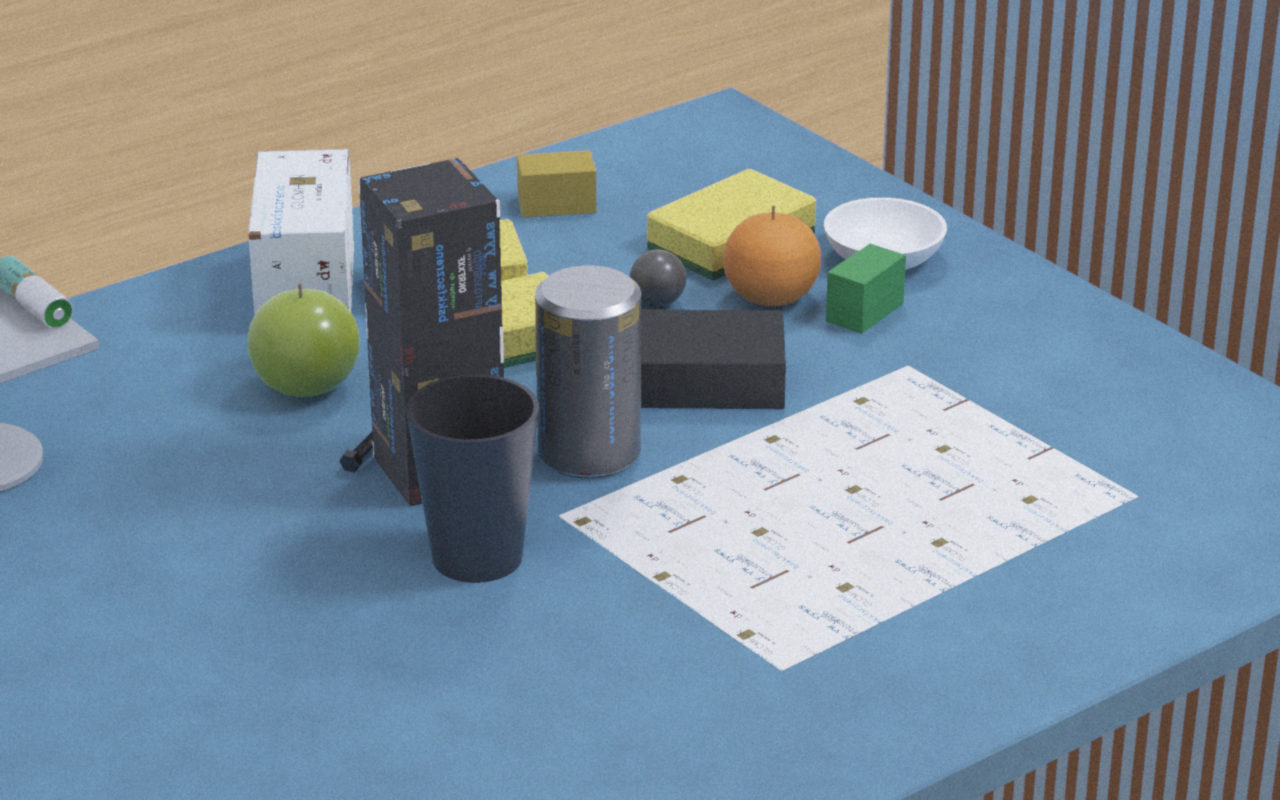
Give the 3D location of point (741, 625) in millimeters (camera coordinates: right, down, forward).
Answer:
(60, 132, 1762)

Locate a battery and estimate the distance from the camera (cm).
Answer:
[34, 293], 185.9 cm

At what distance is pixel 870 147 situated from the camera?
4169 mm

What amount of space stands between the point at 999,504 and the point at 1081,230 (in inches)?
22.21

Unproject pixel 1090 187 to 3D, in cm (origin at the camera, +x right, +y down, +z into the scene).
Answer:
(35.5, -16.7, 236.3)

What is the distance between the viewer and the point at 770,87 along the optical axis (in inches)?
170.85

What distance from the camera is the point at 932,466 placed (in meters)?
1.914

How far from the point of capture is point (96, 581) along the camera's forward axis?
70.94 inches

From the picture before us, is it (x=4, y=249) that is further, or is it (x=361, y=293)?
(x=4, y=249)

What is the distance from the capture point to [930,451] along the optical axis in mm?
1930

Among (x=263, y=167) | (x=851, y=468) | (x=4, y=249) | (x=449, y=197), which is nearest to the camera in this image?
(x=449, y=197)

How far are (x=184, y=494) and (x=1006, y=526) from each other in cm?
51.4

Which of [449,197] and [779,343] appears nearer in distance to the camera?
[449,197]

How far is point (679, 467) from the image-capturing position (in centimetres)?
191.3

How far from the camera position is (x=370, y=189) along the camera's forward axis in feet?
5.926

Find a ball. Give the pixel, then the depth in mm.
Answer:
(659, 277), 2070 mm

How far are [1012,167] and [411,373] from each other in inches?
30.31

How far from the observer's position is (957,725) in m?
1.679

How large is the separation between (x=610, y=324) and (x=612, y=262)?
0.313 m
